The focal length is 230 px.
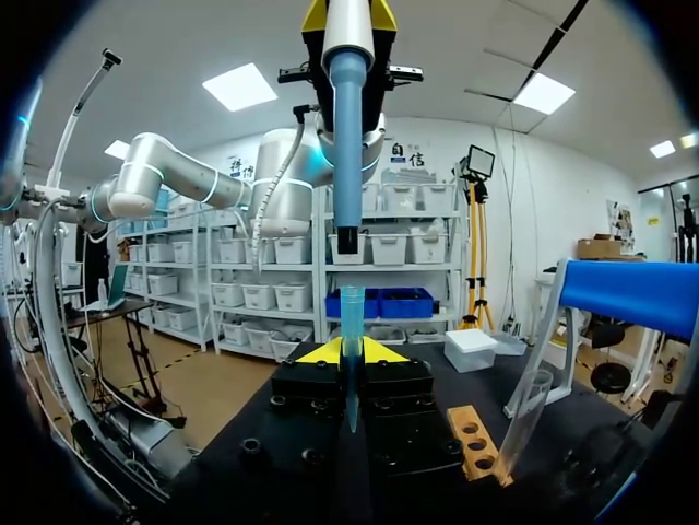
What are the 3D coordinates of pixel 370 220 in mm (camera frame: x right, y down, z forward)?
(151, -327, 2103)

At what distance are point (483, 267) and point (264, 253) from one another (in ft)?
6.440

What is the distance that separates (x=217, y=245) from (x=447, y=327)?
2701mm

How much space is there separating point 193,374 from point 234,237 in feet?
5.183

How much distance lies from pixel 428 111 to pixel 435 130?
0.250 m

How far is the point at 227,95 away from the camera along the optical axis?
1604mm

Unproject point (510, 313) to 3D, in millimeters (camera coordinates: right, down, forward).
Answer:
(1793, 659, 2143)

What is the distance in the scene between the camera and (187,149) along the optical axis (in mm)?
2515

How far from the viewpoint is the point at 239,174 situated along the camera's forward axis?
98.34 inches

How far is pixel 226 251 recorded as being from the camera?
2.003m

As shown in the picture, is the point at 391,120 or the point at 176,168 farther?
the point at 391,120

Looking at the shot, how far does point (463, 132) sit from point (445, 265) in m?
1.718

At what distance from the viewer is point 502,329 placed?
2150mm

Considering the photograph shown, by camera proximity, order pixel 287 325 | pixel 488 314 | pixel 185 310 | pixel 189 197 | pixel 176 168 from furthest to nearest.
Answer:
pixel 185 310 > pixel 287 325 > pixel 488 314 > pixel 189 197 > pixel 176 168

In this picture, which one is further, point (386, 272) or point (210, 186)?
point (386, 272)

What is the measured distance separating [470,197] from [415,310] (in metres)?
1.000

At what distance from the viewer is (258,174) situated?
1.078 feet

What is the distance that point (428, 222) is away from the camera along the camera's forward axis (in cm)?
206.3

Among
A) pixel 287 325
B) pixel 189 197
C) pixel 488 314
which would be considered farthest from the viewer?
pixel 287 325

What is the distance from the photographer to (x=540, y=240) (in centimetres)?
213.4

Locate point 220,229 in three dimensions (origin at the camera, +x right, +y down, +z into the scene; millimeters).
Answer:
(-1590, -317, 2390)

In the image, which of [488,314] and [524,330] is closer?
[488,314]

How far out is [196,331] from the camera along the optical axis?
2.163m
